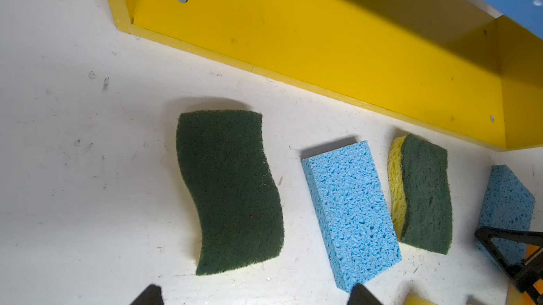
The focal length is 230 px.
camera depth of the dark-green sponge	17 cm
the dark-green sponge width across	6 cm
